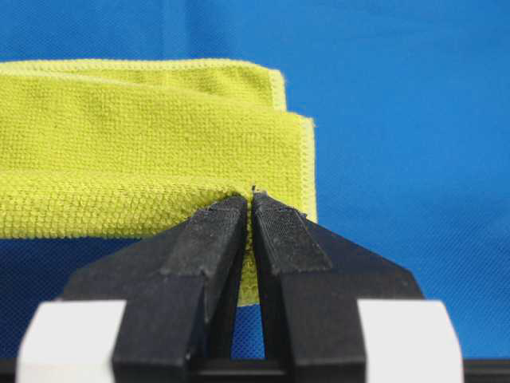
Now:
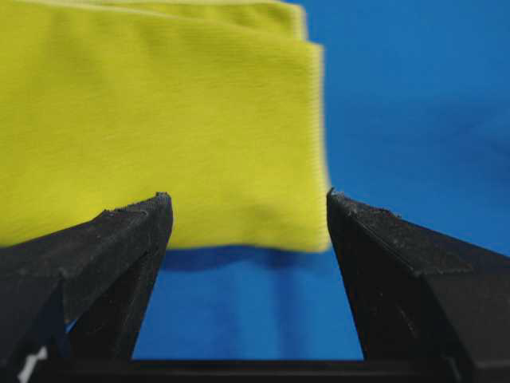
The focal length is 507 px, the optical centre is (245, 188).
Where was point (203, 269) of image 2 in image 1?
out of view
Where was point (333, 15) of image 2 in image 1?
[301, 72]
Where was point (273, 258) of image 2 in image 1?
out of view
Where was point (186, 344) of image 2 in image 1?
out of view
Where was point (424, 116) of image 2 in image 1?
[419, 203]
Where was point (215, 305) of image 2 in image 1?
out of view
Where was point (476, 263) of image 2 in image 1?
on the gripper
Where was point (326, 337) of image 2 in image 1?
out of view
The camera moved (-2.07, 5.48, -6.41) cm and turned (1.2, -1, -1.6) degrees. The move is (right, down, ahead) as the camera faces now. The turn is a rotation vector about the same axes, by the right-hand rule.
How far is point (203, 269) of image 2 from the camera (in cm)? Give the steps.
Match in image 1: out of view, so can't triangulate
Depth ≈ 24.4 cm
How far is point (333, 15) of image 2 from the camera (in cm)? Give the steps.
Match in image 1: (301, 72)
Lens distortion: small
With the camera's turn undone = (301, 72) rotated by (-1.2, 1, 1.6) degrees = (313, 85)
Shift in y = 85 − 15 = 70 px
Pixels from centre = 85 − 188 = -103 px
Depth = (focal length × move down − pixels from centre × move ahead) / shift = (507 × 5.48 − (-103) × (-6.41)) / 70 = (2778.36 − 660.23) / 70 = 2118.13 / 70 = 30.3 cm
